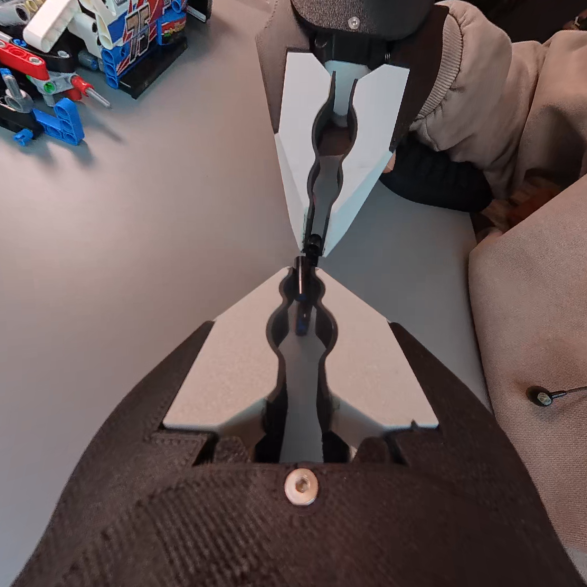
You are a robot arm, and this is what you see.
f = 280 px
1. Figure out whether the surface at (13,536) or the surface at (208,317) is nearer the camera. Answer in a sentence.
The surface at (13,536) sits closer.
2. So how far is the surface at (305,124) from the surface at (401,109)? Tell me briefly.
About 5.0 cm apart.
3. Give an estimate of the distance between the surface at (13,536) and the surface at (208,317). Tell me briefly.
roughly 10.3 cm
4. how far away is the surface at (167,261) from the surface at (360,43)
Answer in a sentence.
It's about 15.6 cm.
